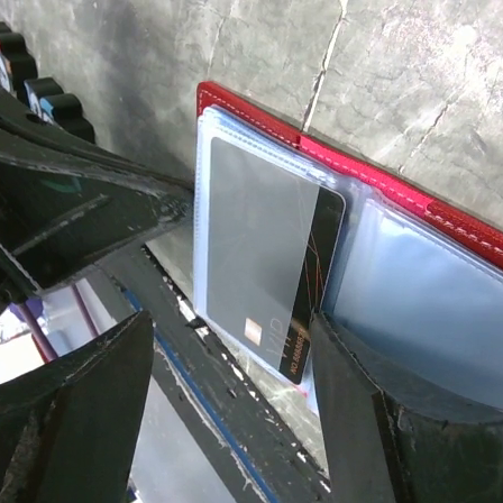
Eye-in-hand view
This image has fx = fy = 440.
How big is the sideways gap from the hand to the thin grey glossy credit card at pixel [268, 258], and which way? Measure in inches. 0.5 inches to the right
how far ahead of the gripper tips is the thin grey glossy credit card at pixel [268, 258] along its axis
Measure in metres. 0.019 metres
